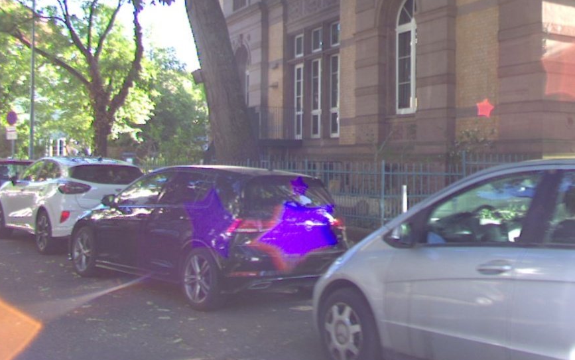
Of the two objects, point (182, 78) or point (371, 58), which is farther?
point (182, 78)

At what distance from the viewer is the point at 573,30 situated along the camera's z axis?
12.2m

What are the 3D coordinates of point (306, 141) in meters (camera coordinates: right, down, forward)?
(0.65, -1.23, 21.53)

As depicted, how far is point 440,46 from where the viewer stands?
1441cm

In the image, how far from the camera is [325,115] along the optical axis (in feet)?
67.1

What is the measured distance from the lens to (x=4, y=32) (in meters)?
24.8

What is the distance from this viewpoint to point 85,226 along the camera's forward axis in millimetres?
9132

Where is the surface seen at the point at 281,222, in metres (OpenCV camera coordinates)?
(-0.05, 0.41, 6.68)

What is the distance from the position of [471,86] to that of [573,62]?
2317 millimetres

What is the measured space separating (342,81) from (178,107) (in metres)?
47.0

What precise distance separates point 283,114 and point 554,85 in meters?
11.9

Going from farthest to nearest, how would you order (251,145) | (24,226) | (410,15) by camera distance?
(410,15)
(251,145)
(24,226)

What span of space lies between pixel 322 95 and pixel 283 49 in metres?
2.68

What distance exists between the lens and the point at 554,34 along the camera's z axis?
12.0 m

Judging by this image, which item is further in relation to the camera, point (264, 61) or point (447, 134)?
point (264, 61)

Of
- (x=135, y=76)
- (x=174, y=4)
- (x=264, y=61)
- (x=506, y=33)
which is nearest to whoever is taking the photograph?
(x=506, y=33)

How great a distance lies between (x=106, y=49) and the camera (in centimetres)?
3201

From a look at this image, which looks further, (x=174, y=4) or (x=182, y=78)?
(x=182, y=78)

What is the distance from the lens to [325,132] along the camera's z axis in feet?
67.0

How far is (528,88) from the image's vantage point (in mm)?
12308

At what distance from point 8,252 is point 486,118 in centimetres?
906

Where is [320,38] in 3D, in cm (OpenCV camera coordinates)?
(119, -488, 2327)

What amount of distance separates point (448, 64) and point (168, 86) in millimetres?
55156
